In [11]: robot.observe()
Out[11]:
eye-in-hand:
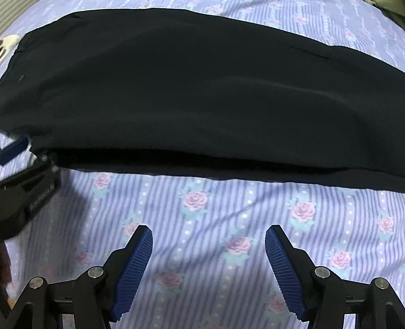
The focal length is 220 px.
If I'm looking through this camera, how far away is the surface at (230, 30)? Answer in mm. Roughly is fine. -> 265
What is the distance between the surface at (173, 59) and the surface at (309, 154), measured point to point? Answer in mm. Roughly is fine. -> 187
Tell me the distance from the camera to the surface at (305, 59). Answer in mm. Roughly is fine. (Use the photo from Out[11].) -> 245
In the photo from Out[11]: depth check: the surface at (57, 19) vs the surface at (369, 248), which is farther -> surface at (57, 19)
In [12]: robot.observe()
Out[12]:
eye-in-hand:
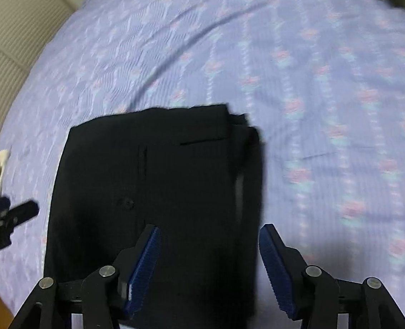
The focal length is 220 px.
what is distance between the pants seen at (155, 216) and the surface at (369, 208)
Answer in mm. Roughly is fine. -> 217
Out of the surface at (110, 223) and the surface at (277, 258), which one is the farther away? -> surface at (110, 223)
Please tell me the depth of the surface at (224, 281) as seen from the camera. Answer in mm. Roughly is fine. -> 180
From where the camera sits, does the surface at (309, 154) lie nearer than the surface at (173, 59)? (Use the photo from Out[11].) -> Yes.
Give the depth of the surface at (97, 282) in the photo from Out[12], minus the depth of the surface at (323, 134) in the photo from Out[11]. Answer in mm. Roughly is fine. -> -135
